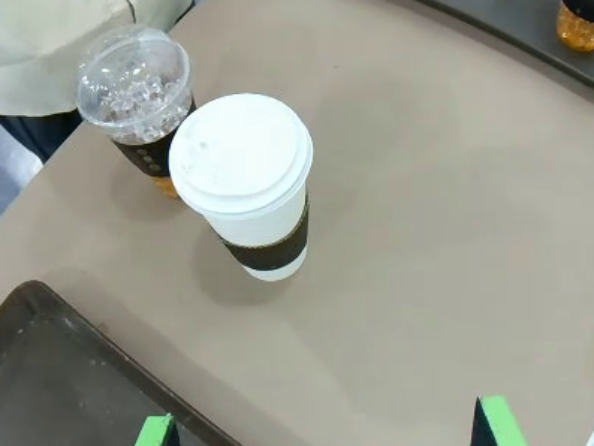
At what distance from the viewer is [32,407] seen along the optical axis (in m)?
0.432

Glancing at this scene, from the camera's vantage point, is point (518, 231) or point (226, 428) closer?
point (226, 428)

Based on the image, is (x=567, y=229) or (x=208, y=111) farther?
(x=567, y=229)

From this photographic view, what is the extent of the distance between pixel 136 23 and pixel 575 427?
64.2 centimetres

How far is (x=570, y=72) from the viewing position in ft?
1.716

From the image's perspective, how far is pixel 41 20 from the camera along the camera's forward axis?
0.536 meters

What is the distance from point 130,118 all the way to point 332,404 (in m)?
0.270

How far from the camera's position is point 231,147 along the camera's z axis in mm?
325

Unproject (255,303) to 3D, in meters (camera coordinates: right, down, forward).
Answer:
(-0.035, 0.068, 0.460)

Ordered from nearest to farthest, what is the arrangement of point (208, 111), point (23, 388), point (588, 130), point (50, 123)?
1. point (208, 111)
2. point (23, 388)
3. point (588, 130)
4. point (50, 123)

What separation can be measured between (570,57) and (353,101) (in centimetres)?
25.9

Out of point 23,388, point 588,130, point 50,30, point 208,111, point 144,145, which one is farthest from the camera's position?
point 50,30

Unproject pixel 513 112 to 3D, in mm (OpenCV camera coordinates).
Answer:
(222, -113, 518)

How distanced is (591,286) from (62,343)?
48.5cm

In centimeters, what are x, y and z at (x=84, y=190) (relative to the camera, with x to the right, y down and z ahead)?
(-21.8, -3.5, 52.8)

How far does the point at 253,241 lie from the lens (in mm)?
369

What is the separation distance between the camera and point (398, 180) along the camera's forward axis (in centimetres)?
49.7

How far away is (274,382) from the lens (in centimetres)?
42.9

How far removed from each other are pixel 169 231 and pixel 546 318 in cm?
34.9

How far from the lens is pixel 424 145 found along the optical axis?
509 millimetres

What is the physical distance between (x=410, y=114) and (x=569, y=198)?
0.176 metres

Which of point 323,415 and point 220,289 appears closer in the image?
point 323,415

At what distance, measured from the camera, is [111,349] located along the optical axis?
0.430m
